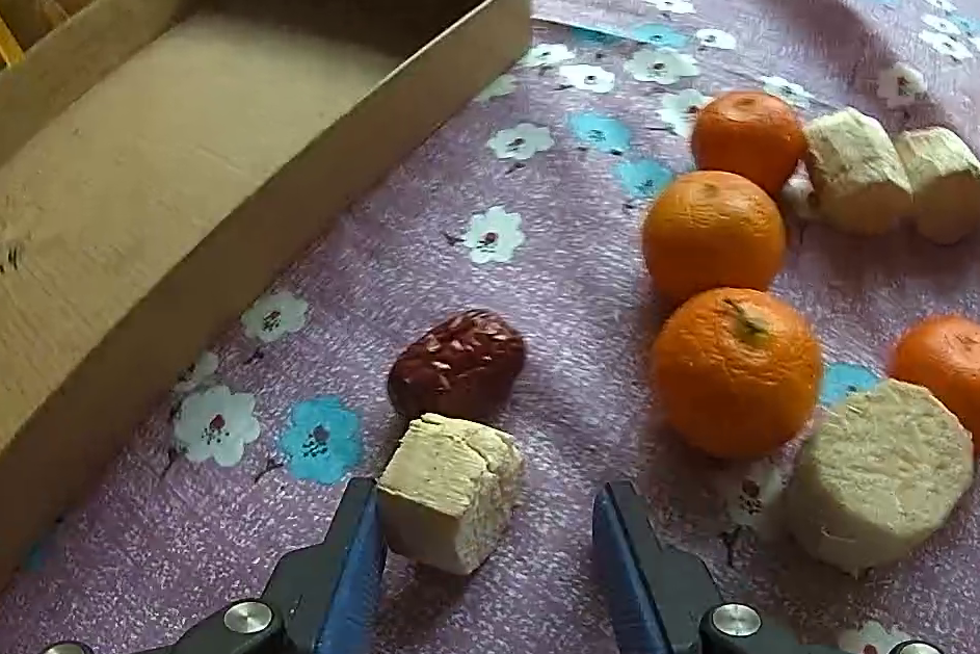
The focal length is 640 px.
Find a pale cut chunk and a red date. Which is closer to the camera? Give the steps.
Pale cut chunk: at (451, 493), depth ≈ 11.2 cm
Red date: at (458, 360), depth ≈ 13.5 cm
Compare the depths: 11.2 < 13.5
Answer: pale cut chunk
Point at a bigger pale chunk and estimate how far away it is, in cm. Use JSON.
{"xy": [880, 488], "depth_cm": 9.5}
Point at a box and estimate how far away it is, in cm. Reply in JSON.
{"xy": [290, 197], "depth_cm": 16.7}
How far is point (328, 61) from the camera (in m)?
0.24
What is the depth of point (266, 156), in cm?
21.0
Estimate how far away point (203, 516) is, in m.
0.14
